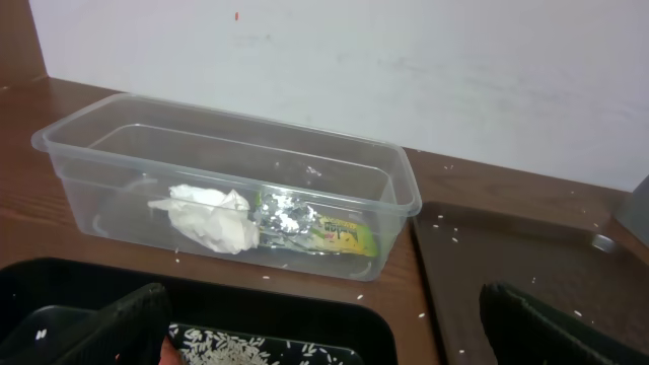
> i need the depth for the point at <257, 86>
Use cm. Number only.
59.1
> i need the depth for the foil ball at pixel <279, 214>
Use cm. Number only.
27.3
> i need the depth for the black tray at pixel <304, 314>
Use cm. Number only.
24.7
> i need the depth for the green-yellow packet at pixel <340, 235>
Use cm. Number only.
28.7
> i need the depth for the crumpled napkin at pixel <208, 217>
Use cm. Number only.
28.5
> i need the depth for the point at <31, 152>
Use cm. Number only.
40.2
